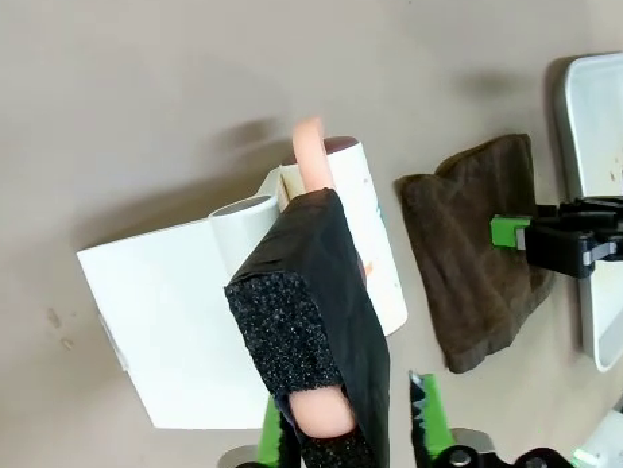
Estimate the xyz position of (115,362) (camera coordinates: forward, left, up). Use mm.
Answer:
(231, 102, -64)

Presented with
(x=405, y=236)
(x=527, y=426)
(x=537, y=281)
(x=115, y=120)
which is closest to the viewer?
(x=115, y=120)

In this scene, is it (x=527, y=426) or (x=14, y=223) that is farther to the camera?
(x=527, y=426)

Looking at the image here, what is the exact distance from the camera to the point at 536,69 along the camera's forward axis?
43.1 centimetres

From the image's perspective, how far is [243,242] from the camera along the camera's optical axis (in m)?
0.170

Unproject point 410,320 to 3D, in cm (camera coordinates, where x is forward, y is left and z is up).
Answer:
(34.5, -7.2, -6.2)

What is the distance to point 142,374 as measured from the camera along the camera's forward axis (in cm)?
23.0

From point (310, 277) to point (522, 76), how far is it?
0.398 metres

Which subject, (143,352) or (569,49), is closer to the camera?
(143,352)

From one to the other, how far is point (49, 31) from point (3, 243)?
0.105 m

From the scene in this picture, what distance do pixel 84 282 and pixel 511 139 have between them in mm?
347

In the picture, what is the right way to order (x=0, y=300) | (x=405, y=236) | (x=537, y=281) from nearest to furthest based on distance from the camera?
(x=0, y=300), (x=405, y=236), (x=537, y=281)

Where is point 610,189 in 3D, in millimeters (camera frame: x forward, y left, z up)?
(538, -377, 65)

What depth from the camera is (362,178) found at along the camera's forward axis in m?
0.237

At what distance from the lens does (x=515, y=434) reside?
0.448m

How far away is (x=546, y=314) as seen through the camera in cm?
46.0

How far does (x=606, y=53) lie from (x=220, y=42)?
21.21 inches

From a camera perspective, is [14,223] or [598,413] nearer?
[14,223]

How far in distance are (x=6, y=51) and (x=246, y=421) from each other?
21.4cm

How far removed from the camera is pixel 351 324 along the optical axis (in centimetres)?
13.4

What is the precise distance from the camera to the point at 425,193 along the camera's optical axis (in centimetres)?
33.1

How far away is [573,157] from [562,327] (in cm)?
18.7

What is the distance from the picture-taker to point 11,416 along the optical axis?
0.200 metres
